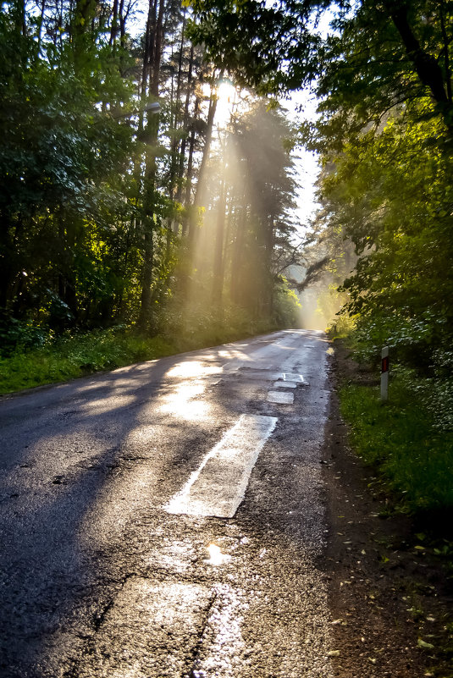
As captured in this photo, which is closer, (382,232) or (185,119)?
(382,232)

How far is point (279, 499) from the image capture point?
4902 millimetres

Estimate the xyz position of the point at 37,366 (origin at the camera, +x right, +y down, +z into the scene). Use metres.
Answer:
(-4.92, 0.71, 12.05)

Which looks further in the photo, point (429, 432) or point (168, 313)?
point (168, 313)

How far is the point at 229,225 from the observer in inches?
1741

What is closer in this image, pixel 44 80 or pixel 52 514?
pixel 52 514

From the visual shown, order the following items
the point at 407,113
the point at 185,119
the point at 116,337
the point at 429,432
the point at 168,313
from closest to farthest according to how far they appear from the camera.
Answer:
the point at 429,432 → the point at 407,113 → the point at 116,337 → the point at 168,313 → the point at 185,119

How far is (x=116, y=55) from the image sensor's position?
14742 millimetres

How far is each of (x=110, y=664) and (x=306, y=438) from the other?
5324 millimetres

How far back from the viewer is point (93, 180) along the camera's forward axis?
14.4m

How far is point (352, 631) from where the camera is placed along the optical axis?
2.92 meters

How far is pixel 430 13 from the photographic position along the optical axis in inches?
259

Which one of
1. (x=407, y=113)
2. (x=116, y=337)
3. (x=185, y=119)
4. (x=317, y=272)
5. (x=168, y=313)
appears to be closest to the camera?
(x=407, y=113)

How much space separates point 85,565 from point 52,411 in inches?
206

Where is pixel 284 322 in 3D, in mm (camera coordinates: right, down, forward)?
(7768, -2139, 61469)

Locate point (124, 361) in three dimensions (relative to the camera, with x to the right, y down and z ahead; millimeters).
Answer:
(-3502, 782, 15805)

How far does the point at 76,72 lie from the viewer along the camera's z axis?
13672 mm

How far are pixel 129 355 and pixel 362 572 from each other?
545 inches

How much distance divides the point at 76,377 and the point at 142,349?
5.40 m

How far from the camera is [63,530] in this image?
387cm

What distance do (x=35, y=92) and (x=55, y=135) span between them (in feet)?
3.74

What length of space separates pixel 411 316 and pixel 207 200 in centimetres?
3901

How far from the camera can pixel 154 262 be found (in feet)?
69.9
